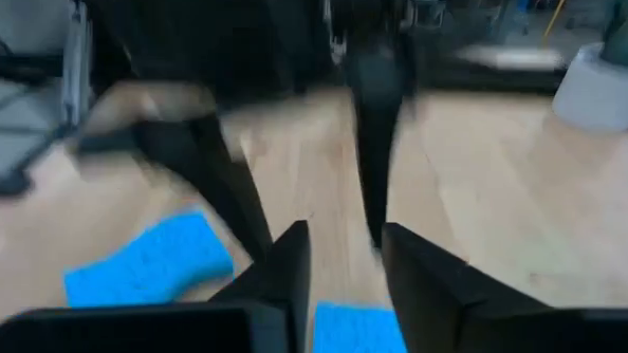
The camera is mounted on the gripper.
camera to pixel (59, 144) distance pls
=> roughly 39.0 centimetres
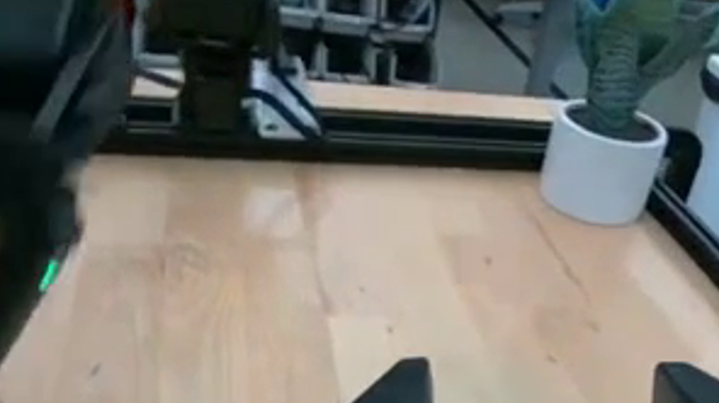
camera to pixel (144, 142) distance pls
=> roughly 64.7 centimetres
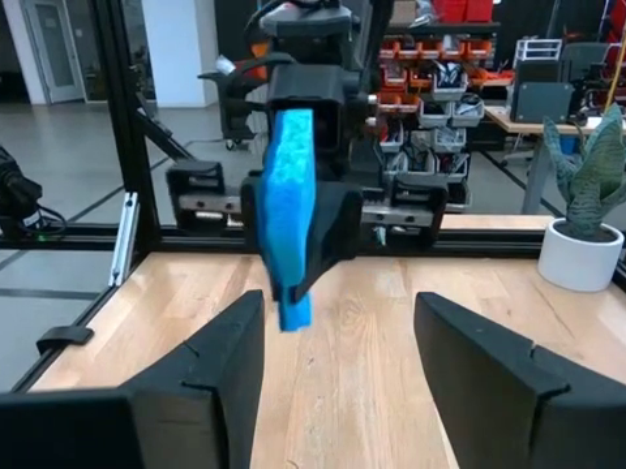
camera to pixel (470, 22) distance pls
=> roughly 199.2 centimetres
